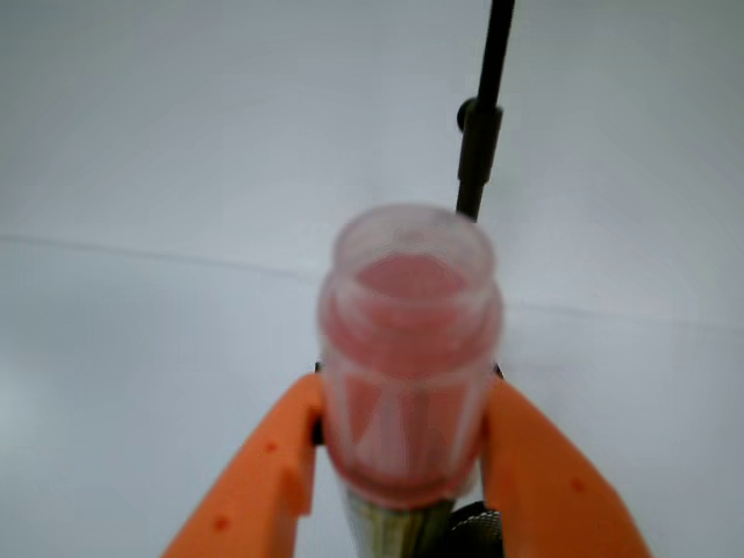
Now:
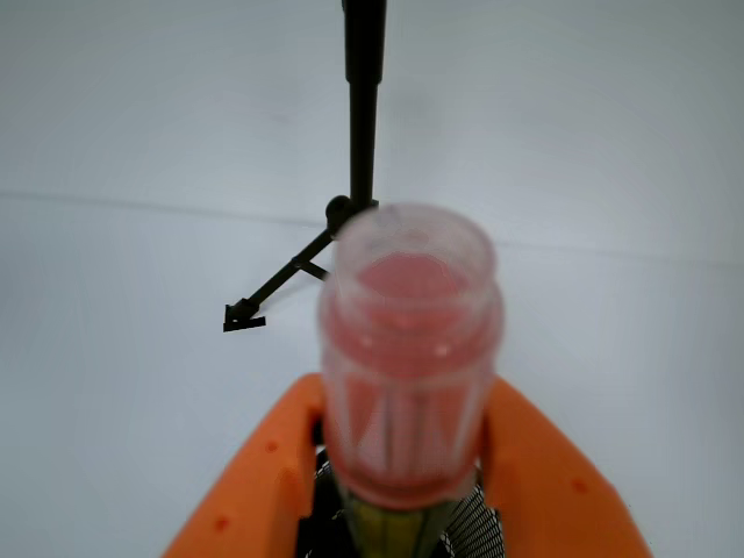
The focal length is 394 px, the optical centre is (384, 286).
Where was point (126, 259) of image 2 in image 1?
[226, 319]
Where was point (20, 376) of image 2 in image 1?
[134, 424]
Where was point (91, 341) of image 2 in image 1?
[197, 394]
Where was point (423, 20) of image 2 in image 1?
[509, 120]
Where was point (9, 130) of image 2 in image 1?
[137, 204]
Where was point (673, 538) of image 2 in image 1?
out of view
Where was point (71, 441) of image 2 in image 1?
[179, 490]
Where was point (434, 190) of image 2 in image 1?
[509, 262]
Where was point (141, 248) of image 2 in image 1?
[239, 308]
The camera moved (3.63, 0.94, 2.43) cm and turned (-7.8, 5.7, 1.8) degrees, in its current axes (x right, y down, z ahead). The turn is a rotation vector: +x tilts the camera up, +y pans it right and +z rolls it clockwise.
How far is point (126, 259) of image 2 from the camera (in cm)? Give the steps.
In image 1: (226, 319)
Lens distortion: small
Without the rotation = (226, 319) rotated by (7.8, -5.7, -1.8) degrees = (179, 271)
Shift in x = 179 - 126 = 53 px
Pixels from centre = 179 - 384 = -205 px
Depth = (focal length * move right - pixels from centre * move ahead) / shift = (394 * 3.63 - (-205) * 2.43) / 53 = (1430.22 - (-498.15)) / 53 = 1928.37 / 53 = 36.4 cm
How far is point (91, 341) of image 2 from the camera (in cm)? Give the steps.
In image 1: (197, 394)
Lens distortion: small
Without the rotation = (197, 394) rotated by (7.8, -5.7, -1.8) degrees = (156, 349)
Shift in x = 156 - 91 = 65 px
Pixels from centre = 156 - 384 = -228 px
Depth = (focal length * move right - pixels from centre * move ahead) / shift = (394 * 3.63 - (-228) * 2.43) / 65 = (1430.22 - (-554.04)) / 65 = 1984.26 / 65 = 30.5 cm
